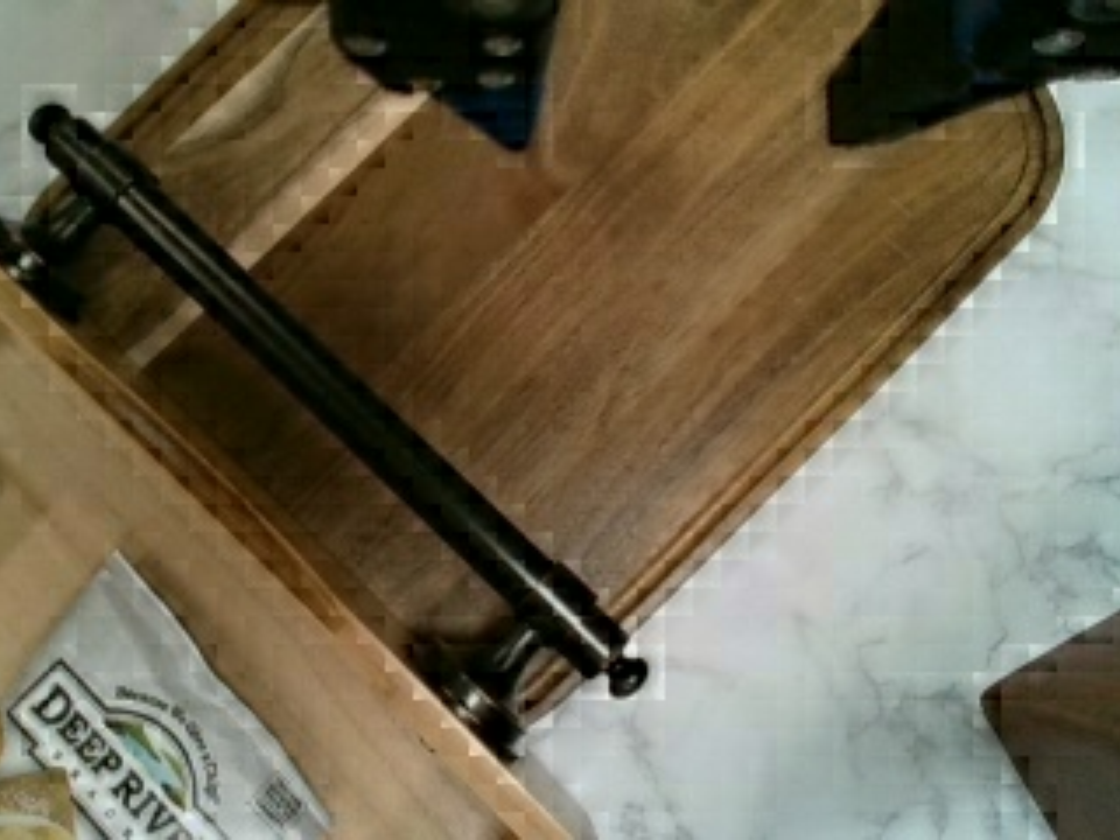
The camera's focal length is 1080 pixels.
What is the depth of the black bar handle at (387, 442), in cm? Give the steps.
Actual span: about 30.0 cm
Edge pixels: (40, 109), (638, 684)
Span in pixels = sqrt((638 - 40)^2 + (684 - 109)^2) = 830 px
Distance = focal length * actual span / span in pixels = 1080 * 30.0 / 830 = 39.0 cm
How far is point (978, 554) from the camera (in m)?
0.447
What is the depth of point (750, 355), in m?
0.450
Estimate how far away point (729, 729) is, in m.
0.442
